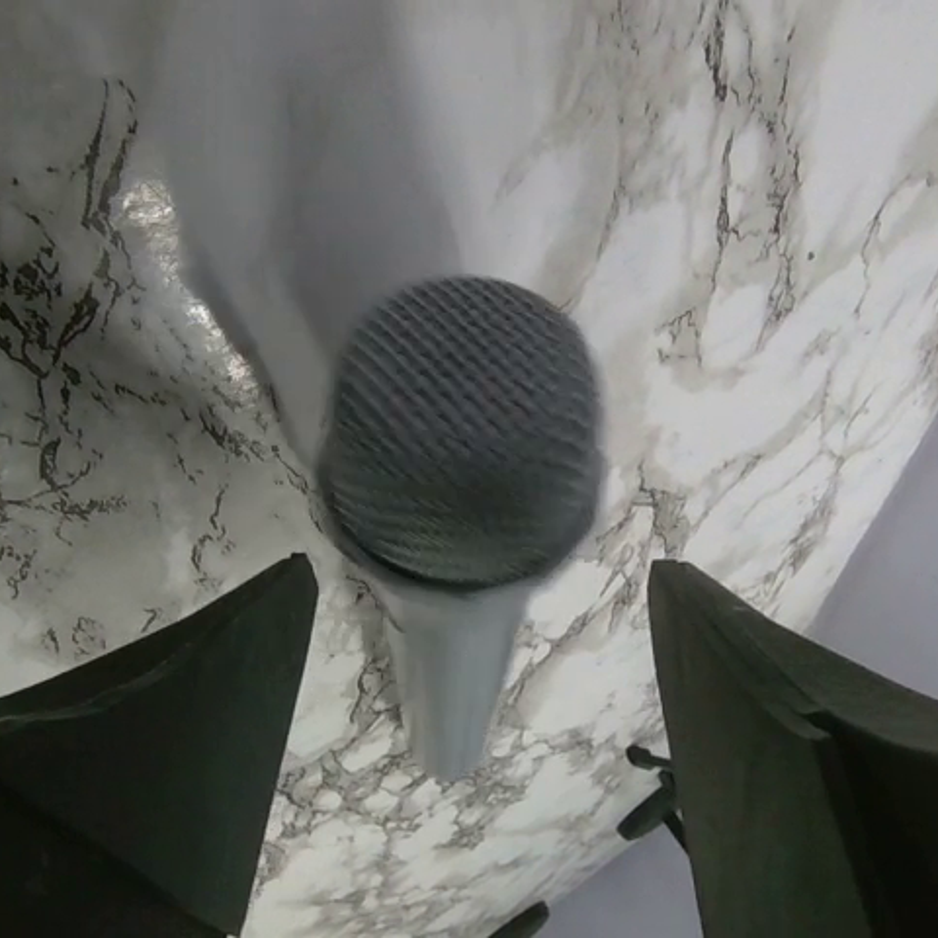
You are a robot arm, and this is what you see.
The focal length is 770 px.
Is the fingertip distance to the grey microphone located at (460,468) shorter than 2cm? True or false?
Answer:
false
